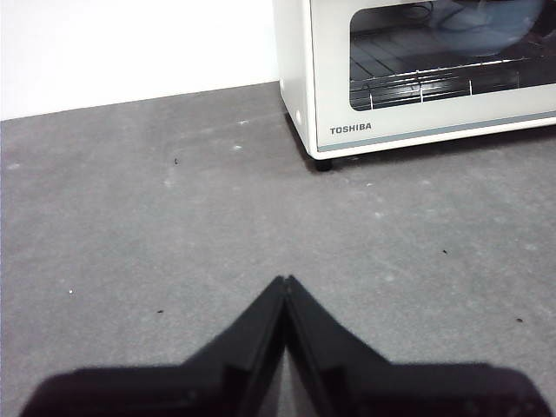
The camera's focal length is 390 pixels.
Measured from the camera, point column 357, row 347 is 3.3 in away.
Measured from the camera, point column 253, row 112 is 23.3 in away.
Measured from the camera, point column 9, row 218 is 15.9 in away.
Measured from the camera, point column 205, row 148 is 19.9 in away.
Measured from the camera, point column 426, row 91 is 15.0 in away.
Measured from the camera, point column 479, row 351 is 9.2 in away.
